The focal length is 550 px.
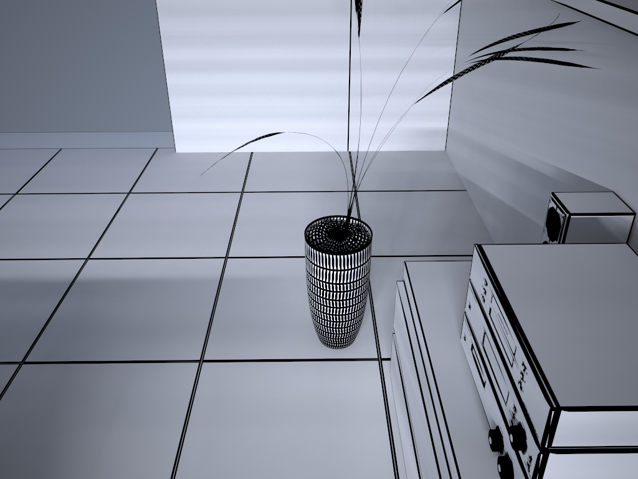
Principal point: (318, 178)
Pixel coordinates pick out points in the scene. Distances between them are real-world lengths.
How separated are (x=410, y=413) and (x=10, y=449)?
3.73 feet

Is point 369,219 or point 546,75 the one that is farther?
point 369,219

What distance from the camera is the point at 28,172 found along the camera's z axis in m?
3.15

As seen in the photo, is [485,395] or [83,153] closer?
[485,395]

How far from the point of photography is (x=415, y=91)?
127 inches

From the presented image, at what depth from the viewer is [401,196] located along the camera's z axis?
2.88m

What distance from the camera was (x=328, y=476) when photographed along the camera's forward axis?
1.48m

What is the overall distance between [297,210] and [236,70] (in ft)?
3.14

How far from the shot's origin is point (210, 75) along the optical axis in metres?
3.18

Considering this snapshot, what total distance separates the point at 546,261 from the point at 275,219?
5.57ft

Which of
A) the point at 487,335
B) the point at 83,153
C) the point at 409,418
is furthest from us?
the point at 83,153

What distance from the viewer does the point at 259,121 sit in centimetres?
331

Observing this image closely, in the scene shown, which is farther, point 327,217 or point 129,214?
point 129,214

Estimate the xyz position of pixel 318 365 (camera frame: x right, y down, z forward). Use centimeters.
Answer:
(0, 63, 183)

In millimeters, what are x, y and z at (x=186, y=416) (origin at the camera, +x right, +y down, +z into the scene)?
(-399, 716, 1655)

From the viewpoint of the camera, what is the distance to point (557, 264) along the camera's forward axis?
3.64 ft

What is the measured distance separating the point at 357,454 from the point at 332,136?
2.09m

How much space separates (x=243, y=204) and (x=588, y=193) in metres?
1.74

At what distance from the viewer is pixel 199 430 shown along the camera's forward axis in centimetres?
161

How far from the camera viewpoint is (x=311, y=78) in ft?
10.5

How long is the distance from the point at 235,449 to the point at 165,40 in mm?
2260

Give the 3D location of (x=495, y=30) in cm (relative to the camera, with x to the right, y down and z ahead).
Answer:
(79, -66, 245)

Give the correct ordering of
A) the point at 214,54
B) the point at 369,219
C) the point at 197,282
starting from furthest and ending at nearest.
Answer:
the point at 214,54, the point at 369,219, the point at 197,282
